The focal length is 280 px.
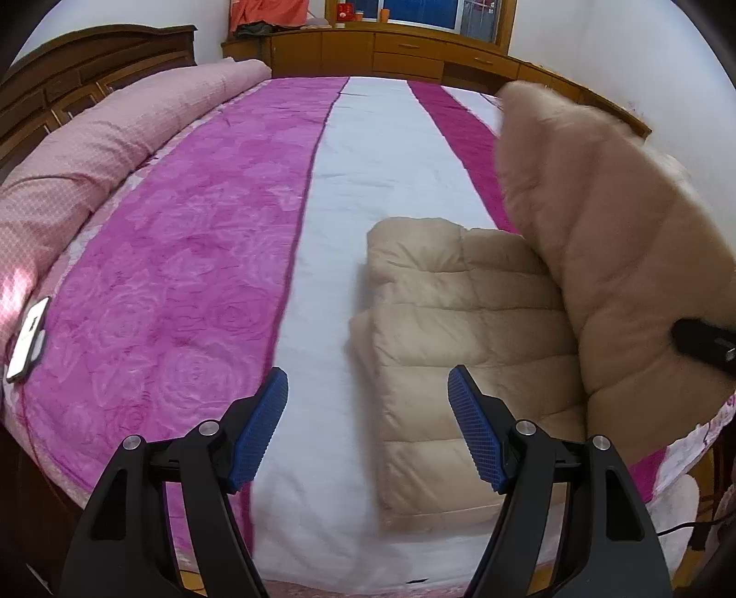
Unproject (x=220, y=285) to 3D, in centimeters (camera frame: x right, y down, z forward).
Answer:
(-16.5, -1.8, 29.1)

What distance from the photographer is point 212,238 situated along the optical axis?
0.337 metres

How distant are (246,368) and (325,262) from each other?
14.8 centimetres

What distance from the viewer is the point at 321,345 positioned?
253mm

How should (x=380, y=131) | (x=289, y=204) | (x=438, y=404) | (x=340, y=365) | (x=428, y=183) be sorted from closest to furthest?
(x=438, y=404) < (x=340, y=365) < (x=289, y=204) < (x=428, y=183) < (x=380, y=131)

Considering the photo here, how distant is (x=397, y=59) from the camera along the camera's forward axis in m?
1.465

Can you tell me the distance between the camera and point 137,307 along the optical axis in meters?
0.260

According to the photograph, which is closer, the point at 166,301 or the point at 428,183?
the point at 166,301

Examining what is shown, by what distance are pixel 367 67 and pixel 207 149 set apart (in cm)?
171.1

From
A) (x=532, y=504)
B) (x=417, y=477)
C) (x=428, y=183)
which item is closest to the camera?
(x=532, y=504)

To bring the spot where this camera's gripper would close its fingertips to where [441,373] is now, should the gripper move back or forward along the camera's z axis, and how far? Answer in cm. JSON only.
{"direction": "forward", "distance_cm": 5.3}

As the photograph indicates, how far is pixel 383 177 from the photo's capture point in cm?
43.4

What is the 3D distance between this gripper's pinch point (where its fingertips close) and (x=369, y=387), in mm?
106

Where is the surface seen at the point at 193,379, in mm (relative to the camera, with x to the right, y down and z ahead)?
(-156, 71, 217)

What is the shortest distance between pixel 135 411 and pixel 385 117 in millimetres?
790

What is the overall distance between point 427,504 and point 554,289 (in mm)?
225

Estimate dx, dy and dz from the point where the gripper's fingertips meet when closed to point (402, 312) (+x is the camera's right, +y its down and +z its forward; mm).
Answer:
(27, -27, 81)

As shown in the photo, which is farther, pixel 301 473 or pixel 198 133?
pixel 198 133

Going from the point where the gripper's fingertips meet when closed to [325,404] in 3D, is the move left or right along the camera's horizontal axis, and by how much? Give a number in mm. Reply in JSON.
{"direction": "left", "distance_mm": 32}

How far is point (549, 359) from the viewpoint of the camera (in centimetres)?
19.6

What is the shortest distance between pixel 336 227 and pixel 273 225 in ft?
0.276

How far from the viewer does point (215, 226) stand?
35.2cm

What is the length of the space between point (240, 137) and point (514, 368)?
693 millimetres

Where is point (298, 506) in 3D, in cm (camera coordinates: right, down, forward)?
(-4.9, 15.0, 16.4)

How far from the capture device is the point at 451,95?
95.8 centimetres

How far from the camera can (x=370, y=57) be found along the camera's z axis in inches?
57.56

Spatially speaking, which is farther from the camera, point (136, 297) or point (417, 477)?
point (136, 297)
